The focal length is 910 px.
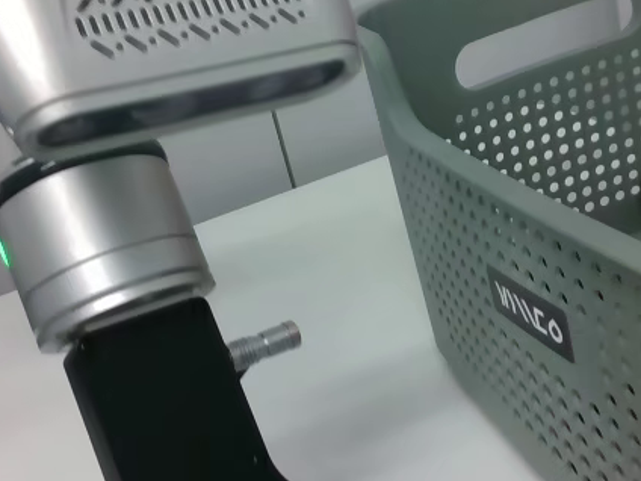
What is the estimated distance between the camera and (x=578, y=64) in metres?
0.51

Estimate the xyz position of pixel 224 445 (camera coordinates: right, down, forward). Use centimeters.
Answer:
(-2.7, 5.7, 25.6)

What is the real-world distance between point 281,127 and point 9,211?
569mm

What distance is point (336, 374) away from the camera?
0.52m

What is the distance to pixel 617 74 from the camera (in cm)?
52.2

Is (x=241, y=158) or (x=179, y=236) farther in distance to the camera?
(x=241, y=158)

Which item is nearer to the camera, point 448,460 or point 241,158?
point 448,460

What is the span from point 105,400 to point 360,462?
0.723 ft

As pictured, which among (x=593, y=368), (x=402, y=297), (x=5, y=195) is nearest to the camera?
(x=5, y=195)

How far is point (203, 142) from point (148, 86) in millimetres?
597

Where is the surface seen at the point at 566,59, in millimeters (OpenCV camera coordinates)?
(136, -101, 510)

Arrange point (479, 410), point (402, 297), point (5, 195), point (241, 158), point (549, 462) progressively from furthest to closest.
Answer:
point (241, 158)
point (402, 297)
point (479, 410)
point (549, 462)
point (5, 195)

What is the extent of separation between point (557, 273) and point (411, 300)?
0.861 feet

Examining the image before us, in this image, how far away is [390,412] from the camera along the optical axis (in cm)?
47.6

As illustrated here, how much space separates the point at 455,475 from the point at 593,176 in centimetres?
21.1

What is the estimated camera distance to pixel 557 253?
30.2 cm

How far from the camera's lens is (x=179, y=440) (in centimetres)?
25.3

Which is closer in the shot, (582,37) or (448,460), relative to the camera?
(448,460)

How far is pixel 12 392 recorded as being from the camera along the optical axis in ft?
1.94

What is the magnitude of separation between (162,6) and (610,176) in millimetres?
389

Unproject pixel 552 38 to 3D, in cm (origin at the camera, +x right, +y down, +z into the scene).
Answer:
(21.7, -18.9, 86.0)

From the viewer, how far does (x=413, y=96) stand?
48.2 cm

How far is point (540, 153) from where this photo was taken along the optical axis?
1.719 feet
